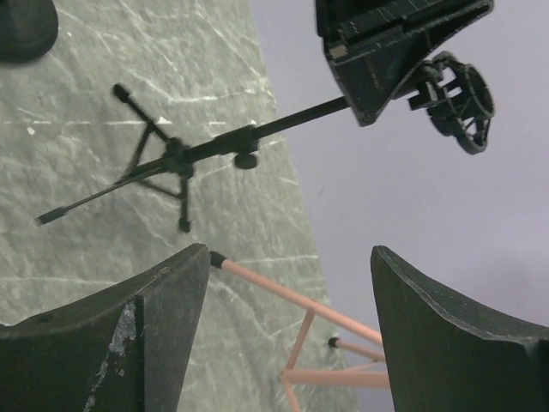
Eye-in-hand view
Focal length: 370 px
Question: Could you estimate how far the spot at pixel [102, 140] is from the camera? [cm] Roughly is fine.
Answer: 43

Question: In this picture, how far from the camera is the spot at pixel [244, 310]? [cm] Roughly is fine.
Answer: 55

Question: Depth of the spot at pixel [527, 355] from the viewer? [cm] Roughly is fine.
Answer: 4

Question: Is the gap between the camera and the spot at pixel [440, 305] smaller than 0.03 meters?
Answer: No.

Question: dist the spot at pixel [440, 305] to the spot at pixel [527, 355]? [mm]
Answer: 38

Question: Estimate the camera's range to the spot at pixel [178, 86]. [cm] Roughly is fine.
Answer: 54

